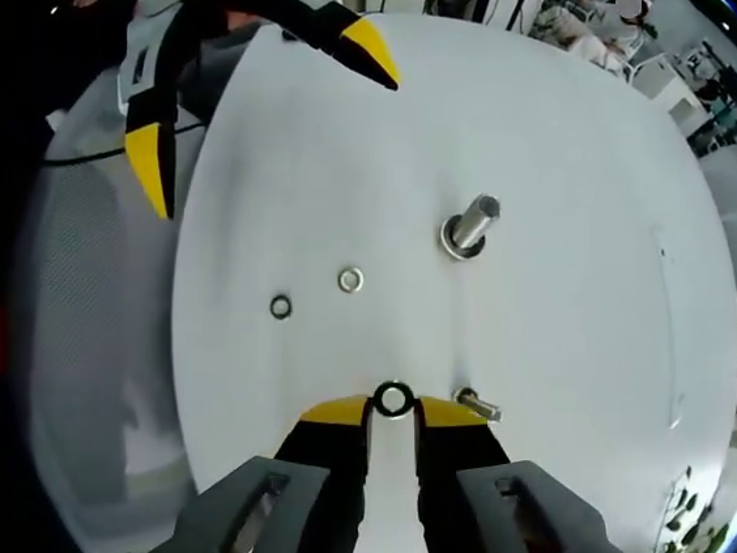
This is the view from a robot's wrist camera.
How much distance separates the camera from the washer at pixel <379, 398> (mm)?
about 125 mm
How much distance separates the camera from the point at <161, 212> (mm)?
about 102 mm
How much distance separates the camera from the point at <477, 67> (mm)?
about 281 mm
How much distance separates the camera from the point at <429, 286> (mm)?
about 205 mm
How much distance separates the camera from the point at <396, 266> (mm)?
about 209 mm
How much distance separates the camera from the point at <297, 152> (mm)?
about 237 mm
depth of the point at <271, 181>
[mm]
about 229 mm
